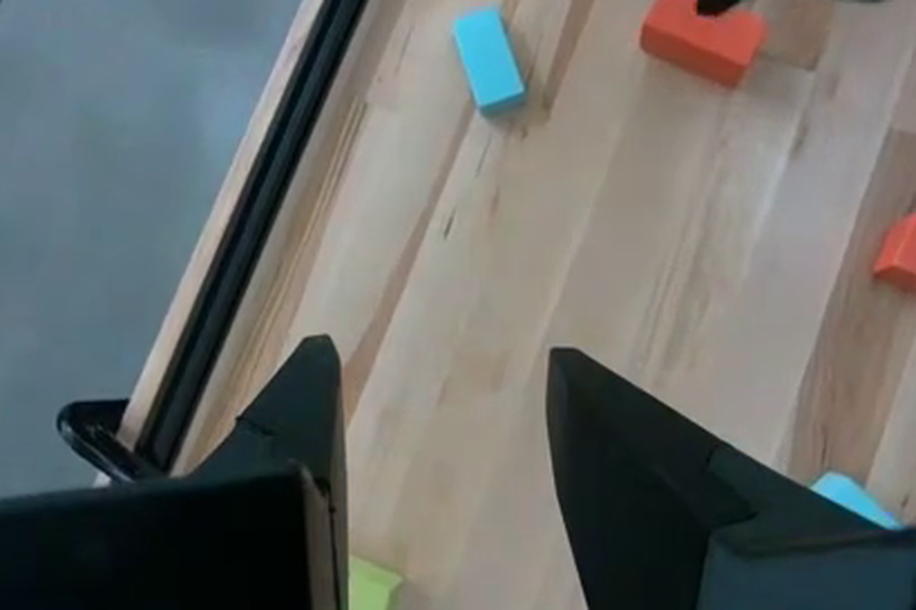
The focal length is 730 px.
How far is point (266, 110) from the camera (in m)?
0.47
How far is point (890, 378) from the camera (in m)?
0.37
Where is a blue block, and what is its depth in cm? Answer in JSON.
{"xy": [481, 39], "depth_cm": 44.0}
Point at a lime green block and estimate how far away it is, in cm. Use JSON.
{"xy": [376, 584], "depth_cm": 37.9}
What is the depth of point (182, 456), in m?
0.45
